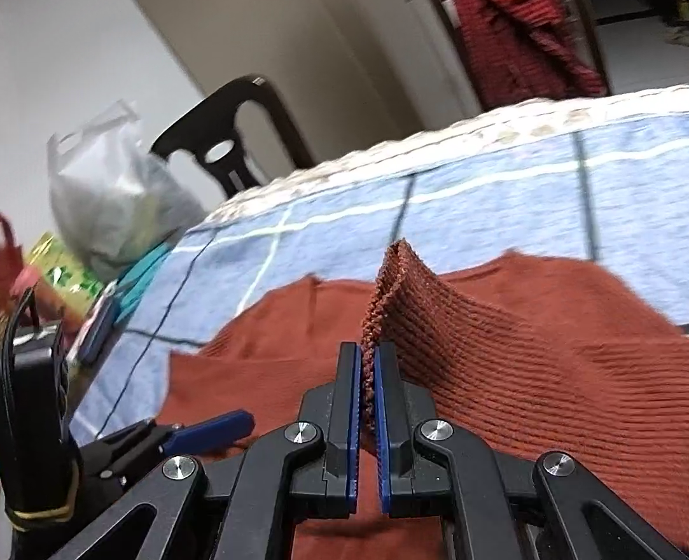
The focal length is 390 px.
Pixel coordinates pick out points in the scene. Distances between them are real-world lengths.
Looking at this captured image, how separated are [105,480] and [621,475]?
239mm

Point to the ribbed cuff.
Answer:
(396, 286)

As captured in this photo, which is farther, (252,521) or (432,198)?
(432,198)

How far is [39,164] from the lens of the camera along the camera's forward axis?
69.6 cm

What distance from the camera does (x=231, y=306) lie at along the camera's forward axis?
401 mm

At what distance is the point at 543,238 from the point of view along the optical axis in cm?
23.6

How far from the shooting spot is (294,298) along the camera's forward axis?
0.329 meters

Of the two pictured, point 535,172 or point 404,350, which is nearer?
point 404,350

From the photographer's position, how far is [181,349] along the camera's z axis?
398mm

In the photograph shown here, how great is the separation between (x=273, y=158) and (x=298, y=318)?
2.686ft

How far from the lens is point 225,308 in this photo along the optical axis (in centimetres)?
40.4

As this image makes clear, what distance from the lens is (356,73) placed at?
879mm

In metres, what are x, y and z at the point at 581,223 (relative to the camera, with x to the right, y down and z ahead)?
(0.157, -0.035, 0.223)

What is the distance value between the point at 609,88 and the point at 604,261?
83.9 cm

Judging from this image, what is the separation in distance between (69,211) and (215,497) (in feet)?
2.843

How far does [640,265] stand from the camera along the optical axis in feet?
0.600

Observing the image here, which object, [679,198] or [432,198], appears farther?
[432,198]

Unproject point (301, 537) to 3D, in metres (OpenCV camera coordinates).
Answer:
(-0.024, 0.141, 0.179)

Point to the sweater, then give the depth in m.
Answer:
[555, 370], 0.150 m
